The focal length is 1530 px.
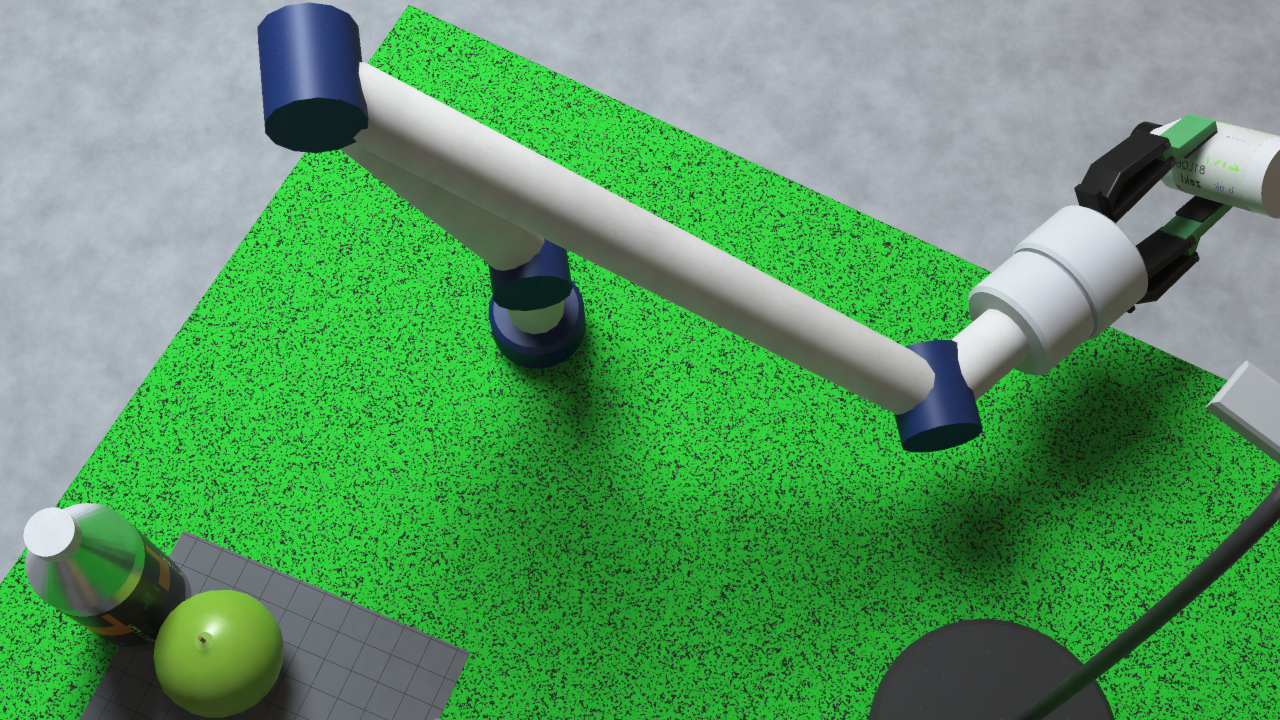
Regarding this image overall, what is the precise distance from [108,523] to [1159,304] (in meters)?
1.535

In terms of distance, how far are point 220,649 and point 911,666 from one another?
0.458 m

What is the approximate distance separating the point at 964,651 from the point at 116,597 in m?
0.556

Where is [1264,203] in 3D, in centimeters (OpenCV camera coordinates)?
(41.6, -10.4, 101.7)

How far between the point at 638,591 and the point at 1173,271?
0.437 m

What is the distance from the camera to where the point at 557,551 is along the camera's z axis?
3.562ft

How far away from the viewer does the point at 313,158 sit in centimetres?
120.7

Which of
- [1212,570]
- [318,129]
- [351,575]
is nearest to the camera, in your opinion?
[1212,570]

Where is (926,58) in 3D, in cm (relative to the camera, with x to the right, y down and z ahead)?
(41.6, -43.8, 222.0)

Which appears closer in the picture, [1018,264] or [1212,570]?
[1212,570]

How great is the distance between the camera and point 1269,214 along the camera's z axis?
1.024 metres

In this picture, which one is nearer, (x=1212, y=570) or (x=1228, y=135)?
(x=1212, y=570)

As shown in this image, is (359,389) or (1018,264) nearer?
(1018,264)

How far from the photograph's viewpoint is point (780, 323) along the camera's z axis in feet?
3.032

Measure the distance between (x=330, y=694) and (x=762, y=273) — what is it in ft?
1.376

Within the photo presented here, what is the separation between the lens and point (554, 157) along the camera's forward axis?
1207 mm

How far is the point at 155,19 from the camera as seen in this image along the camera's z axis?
2.252 m

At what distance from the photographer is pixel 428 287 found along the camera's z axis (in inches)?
45.84

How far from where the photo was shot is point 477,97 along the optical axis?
1.228 m

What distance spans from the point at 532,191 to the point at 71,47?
64.16 inches

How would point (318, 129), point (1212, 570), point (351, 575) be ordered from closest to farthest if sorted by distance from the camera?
point (1212, 570) < point (318, 129) < point (351, 575)

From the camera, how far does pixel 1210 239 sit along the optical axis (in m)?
2.107

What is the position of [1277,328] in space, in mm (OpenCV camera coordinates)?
(858, -42, 2056)
